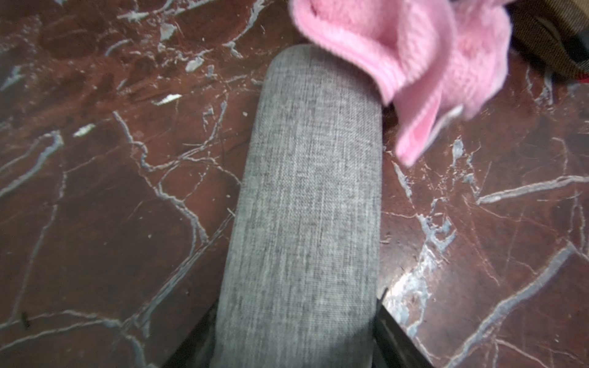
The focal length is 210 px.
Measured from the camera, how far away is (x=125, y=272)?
0.10 metres

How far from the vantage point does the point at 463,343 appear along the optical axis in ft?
0.35

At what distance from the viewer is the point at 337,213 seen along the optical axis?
0.07 meters

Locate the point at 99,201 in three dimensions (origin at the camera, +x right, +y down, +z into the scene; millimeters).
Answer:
(-106, 9, 113)

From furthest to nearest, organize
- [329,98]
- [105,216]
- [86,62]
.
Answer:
[86,62] > [105,216] > [329,98]

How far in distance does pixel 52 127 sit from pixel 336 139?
16.3cm

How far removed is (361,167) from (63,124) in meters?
0.17

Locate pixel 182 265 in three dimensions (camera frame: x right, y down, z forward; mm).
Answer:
(-58, 41, 108)

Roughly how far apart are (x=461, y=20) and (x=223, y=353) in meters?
0.14

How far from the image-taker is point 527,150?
0.14 metres

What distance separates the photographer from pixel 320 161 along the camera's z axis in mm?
80

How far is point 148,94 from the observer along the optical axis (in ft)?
0.42

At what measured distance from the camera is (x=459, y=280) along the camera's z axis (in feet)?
0.38

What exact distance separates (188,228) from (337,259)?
0.272 feet

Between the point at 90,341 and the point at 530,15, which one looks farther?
the point at 530,15

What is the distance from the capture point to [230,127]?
0.13 metres

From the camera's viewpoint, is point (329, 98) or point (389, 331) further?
point (329, 98)

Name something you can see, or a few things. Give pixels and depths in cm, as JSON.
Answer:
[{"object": "pink cloth", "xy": [414, 57], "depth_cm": 8.2}, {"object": "case", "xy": [305, 206], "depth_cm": 7.5}]
